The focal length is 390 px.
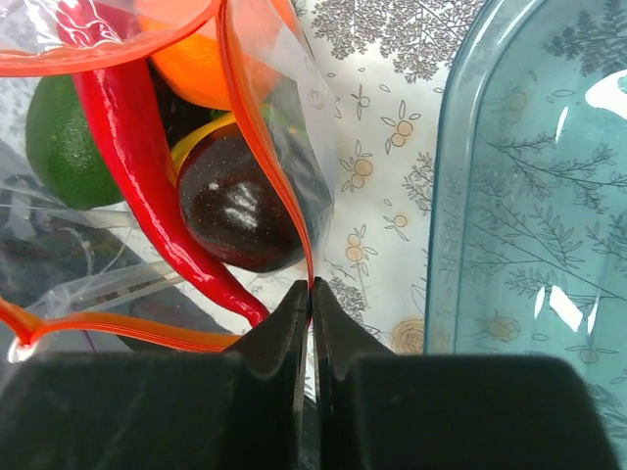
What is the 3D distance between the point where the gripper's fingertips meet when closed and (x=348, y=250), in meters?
0.130

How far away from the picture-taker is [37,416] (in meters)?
0.031

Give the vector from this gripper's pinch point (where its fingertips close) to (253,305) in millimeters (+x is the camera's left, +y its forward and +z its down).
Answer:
(25, 19, 10)

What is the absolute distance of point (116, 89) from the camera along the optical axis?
0.156 m

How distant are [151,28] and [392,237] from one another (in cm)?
17.8

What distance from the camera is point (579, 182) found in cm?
20.0

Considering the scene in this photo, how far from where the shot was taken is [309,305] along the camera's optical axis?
0.120 m

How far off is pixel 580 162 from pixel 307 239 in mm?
154

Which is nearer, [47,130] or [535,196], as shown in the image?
[47,130]

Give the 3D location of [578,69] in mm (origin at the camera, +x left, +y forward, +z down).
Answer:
(-131, 189, -84)

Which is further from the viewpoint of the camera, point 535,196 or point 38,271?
point 38,271

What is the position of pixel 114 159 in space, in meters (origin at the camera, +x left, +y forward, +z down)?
(0.084, 0.161, -0.034)

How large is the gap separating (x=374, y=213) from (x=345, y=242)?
31mm

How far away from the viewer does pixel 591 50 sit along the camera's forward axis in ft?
0.606

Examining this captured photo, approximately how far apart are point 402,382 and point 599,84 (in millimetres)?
221

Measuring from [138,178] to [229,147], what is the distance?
0.145 ft

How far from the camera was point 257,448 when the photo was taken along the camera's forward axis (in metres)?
0.046

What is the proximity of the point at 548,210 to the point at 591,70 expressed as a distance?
0.071 metres

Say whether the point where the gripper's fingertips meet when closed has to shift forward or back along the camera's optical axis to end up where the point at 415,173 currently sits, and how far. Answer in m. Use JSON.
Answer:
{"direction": "forward", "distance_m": 0.091}

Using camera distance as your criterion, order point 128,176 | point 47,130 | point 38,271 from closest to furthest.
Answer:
point 128,176 → point 47,130 → point 38,271

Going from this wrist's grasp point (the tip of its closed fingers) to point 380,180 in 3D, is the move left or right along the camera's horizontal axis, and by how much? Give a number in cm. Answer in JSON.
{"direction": "right", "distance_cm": 4.5}

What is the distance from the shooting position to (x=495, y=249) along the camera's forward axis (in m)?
0.228

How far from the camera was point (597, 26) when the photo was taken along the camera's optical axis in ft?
0.596

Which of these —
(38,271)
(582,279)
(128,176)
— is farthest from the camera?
(38,271)

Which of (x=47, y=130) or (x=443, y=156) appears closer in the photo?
(x=47, y=130)

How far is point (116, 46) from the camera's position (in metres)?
0.150

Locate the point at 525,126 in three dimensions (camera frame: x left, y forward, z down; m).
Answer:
(-0.114, 0.205, -0.061)
